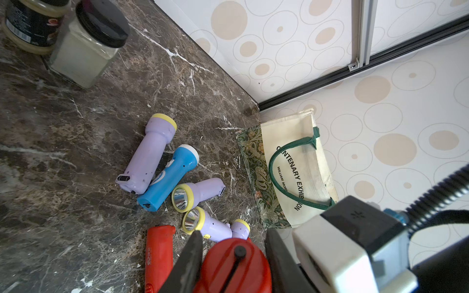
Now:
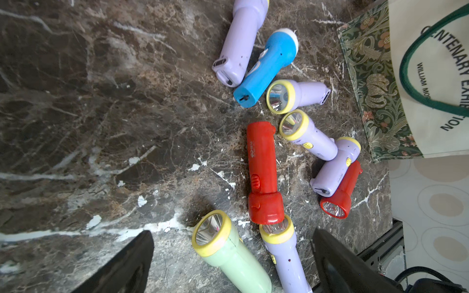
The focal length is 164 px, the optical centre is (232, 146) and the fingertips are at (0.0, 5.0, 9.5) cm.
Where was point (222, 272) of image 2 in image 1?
out of view
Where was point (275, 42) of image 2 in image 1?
[179, 155]
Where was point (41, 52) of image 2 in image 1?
out of view
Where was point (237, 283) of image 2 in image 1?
out of view
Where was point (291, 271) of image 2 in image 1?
out of view
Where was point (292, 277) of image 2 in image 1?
out of view
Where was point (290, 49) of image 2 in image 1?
[191, 161]
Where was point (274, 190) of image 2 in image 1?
out of view
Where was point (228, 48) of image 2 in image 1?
[134, 166]
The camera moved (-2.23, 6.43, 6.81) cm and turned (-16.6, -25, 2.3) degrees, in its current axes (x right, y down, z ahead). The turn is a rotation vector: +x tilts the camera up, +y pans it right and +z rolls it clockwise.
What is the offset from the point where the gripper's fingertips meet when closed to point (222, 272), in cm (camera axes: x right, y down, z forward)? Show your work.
Match in image 1: out of view, so can't triangulate
Estimated depth ≈ 20.6 cm
Right of the camera ≈ -1.2 cm
Down from the camera ≈ 14.9 cm
Offset = (right, down, depth) - fingertips = (-1.2, 14.9, 20.6) - (0.0, 5.0, 9.5) = (-1.2, 9.9, 11.1) cm
Between the fingers? no
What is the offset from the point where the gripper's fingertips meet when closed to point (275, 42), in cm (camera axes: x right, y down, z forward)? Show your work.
Match in image 1: (179, 155)
Lens distortion: small, but non-square pixels can throw off triangulation
Estimated depth ≈ 22.6 cm
Right of the camera ≈ 6.0 cm
Down from the camera ≈ -13.4 cm
Offset = (right, down, depth) - fingertips = (6.0, -13.4, 22.6) - (0.0, 5.0, 9.5) = (6.0, -18.4, 13.1) cm
Between the fingers? no
